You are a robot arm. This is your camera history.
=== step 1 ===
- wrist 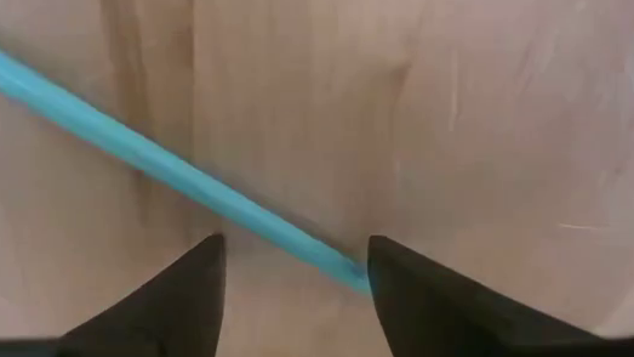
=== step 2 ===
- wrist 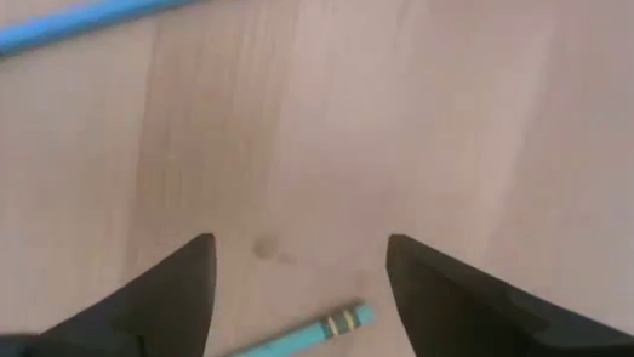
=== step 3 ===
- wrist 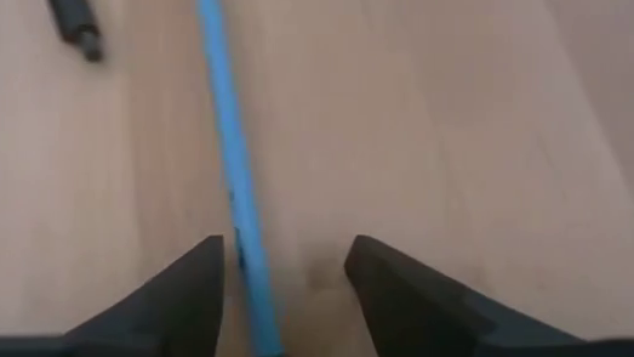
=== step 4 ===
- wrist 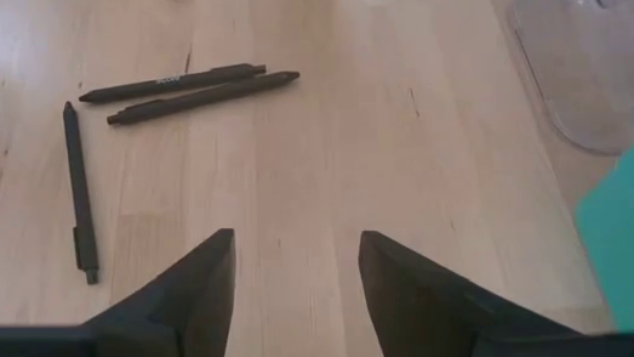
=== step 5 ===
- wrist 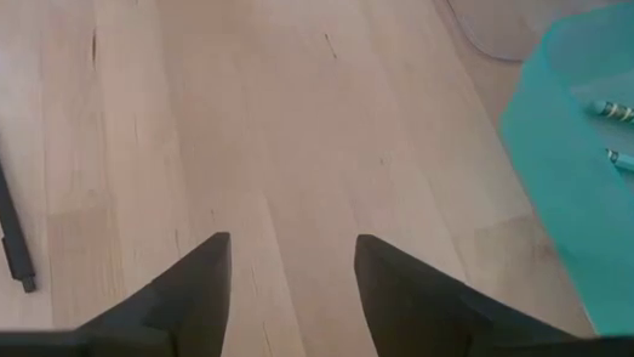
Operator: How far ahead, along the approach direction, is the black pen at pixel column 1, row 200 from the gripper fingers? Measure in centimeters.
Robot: 14.4
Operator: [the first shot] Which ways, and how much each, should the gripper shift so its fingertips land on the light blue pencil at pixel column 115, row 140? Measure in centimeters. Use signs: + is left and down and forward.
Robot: (3.9, -3.9, -2.0)
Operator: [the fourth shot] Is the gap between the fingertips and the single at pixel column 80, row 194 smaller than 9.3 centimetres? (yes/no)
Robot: no
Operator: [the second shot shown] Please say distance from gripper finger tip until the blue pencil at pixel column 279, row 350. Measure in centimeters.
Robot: 6.2
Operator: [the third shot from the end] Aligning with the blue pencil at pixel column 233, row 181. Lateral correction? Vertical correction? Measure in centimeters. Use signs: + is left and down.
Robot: (1.8, -2.3)
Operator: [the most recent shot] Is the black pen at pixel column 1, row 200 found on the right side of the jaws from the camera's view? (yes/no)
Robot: no
